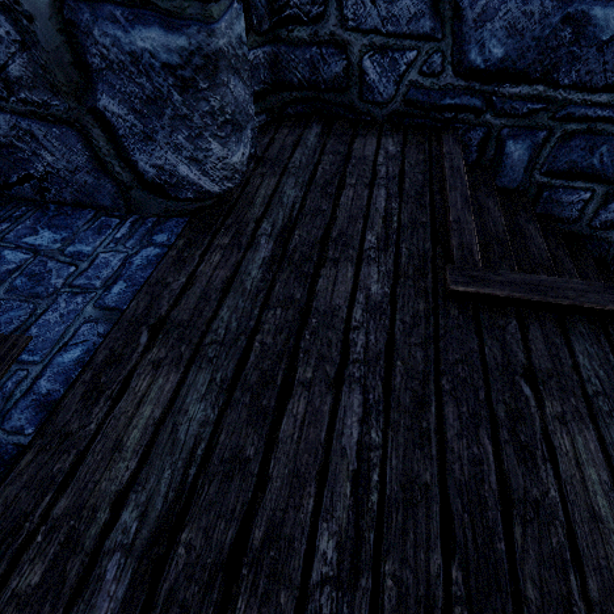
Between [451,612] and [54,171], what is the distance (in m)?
2.54

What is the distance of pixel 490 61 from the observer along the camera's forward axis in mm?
2870

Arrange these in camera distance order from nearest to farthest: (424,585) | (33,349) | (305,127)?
(424,585) < (33,349) < (305,127)

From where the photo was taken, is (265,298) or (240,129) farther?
(240,129)

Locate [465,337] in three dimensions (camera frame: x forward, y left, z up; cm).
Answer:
(171, -67, -13)

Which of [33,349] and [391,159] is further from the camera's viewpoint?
[391,159]

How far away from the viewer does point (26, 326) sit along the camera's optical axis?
181cm

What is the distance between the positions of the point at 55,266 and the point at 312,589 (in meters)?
1.79

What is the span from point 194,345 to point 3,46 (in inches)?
58.9

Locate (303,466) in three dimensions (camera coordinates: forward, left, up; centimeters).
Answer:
(133, 0, -51)

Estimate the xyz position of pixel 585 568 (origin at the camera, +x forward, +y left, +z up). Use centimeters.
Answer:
(109, -78, -73)

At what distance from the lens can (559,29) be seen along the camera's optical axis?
8.72ft

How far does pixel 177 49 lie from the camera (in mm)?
1765

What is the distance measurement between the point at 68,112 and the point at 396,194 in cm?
171

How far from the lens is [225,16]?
1.81 m

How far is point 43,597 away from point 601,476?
1.63m

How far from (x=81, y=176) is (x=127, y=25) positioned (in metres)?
0.83

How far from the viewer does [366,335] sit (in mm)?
1729

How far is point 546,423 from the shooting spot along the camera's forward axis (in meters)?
1.42

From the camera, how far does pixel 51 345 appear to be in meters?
1.74

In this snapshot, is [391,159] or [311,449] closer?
[311,449]

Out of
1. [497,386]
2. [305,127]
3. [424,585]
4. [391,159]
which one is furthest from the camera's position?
[305,127]

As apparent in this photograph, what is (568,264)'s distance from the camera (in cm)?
301
